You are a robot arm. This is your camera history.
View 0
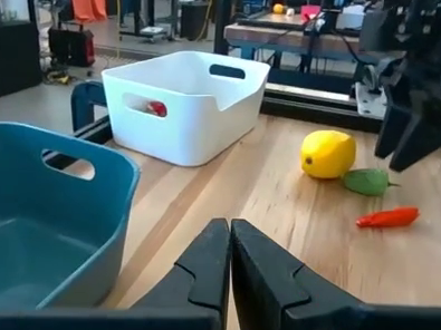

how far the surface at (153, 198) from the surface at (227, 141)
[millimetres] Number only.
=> 133
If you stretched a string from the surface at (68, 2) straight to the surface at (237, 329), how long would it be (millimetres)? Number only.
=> 5339
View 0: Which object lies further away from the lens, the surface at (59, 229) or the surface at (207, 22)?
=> surface at (207, 22)
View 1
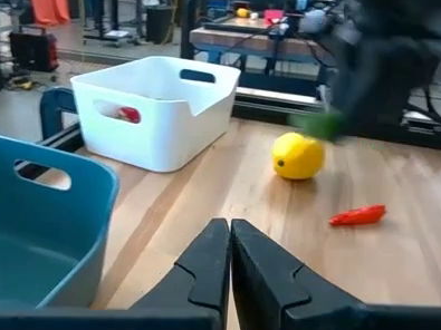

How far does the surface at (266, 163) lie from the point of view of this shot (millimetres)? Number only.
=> 425
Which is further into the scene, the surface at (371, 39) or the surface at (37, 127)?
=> surface at (37, 127)
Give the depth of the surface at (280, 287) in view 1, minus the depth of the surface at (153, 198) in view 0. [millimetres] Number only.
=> -259
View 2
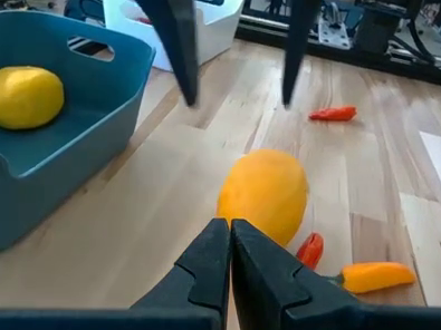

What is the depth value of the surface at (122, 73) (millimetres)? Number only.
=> 305
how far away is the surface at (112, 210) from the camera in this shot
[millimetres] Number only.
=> 240
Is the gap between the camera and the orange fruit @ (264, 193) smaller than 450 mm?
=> Yes.
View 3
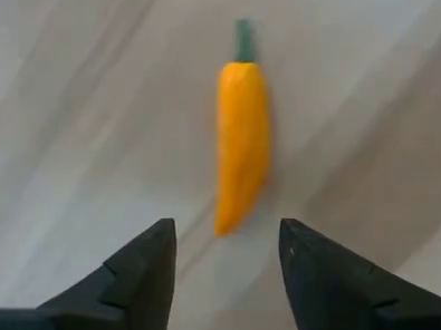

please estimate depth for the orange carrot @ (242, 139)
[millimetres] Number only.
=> 109
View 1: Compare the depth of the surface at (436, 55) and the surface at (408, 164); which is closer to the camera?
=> surface at (436, 55)
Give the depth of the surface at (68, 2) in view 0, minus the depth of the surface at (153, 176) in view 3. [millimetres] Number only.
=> 4515
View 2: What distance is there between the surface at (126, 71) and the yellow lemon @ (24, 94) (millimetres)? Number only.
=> 82
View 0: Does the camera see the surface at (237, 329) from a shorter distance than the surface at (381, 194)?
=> Yes.
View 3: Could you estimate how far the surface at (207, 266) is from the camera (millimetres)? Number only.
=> 132
